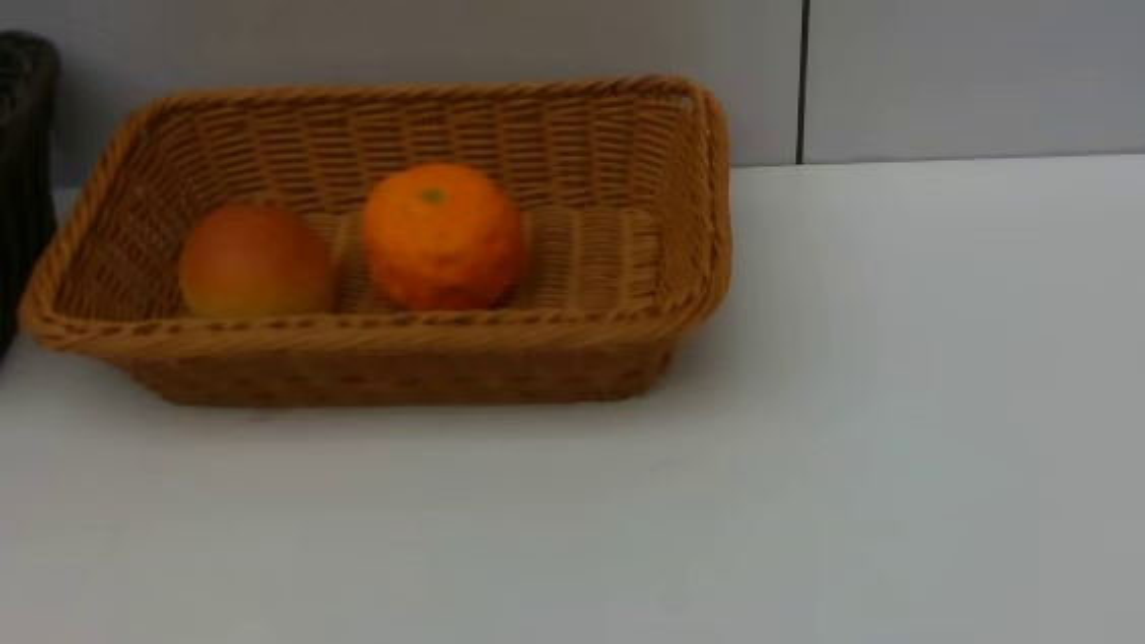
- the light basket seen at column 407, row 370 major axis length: 30 centimeters.
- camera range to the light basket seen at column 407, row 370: 53 centimeters.
